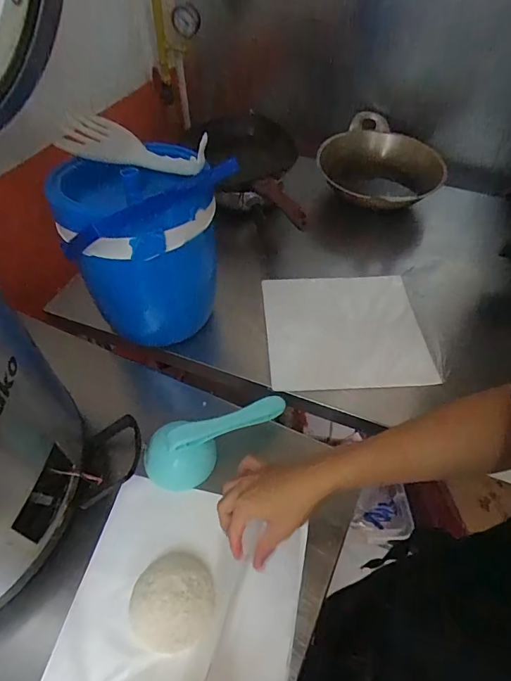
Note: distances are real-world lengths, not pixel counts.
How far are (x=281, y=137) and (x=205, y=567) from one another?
3.876 feet

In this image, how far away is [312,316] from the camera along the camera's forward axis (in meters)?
0.774

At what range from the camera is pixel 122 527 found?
0.542 m

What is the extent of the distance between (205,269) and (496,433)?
0.458 m

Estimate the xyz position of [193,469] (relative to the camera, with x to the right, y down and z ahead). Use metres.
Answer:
(-0.085, 0.176, 0.582)

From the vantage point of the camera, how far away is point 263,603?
1.610 feet

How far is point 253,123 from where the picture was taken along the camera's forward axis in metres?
1.251

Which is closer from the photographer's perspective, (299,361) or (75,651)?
(75,651)

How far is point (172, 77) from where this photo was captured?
1.276 meters

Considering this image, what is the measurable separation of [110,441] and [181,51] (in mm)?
1118

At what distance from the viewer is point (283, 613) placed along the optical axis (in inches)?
19.06

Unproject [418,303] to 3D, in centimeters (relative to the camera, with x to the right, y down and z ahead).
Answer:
(30.0, -6.8, 78.7)

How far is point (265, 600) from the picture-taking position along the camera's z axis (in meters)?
0.492

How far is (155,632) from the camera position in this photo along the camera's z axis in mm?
443

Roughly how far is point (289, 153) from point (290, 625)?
1306 mm

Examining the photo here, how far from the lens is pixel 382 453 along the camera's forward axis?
41.5 cm

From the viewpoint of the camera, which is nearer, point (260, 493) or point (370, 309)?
point (260, 493)

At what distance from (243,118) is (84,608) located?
1.237 metres

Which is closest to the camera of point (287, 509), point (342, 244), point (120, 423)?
point (287, 509)

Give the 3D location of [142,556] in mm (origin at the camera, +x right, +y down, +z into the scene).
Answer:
(-139, 266, 525)

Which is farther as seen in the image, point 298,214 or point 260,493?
point 298,214

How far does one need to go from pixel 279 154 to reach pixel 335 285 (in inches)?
30.41

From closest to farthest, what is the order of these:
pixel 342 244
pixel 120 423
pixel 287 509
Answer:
1. pixel 287 509
2. pixel 120 423
3. pixel 342 244
